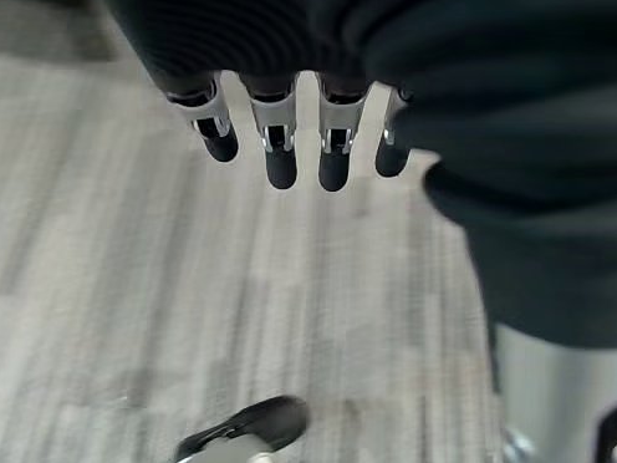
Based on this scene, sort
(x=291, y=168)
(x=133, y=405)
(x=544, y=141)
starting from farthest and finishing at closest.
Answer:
(x=133, y=405)
(x=291, y=168)
(x=544, y=141)

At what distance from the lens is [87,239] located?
1.841 feet

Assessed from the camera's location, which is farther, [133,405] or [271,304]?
[271,304]

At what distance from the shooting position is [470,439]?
1.928 ft

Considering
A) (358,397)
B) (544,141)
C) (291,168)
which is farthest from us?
(358,397)

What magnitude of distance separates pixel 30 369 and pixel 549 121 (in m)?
0.619

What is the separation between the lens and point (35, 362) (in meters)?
0.498

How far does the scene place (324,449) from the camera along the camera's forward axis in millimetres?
537

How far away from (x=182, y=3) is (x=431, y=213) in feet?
2.310

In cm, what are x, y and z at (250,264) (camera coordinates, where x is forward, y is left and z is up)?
(60.4, 9.1, -5.3)

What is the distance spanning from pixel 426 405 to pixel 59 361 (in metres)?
0.520

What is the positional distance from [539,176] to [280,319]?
556 millimetres

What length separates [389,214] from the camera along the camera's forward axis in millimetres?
696

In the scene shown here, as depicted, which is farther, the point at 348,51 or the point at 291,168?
the point at 291,168

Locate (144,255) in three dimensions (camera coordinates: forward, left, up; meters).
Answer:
(0.572, 0.241, -0.036)

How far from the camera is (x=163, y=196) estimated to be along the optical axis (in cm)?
60.8

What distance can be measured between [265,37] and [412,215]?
672 millimetres

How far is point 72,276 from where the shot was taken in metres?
0.541

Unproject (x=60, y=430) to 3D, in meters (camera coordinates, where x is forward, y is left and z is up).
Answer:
(0.480, 0.307, -0.246)

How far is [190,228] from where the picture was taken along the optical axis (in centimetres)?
60.1

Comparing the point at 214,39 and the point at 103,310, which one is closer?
the point at 214,39

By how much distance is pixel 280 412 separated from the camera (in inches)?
20.45

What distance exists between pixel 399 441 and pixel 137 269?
45.8 centimetres
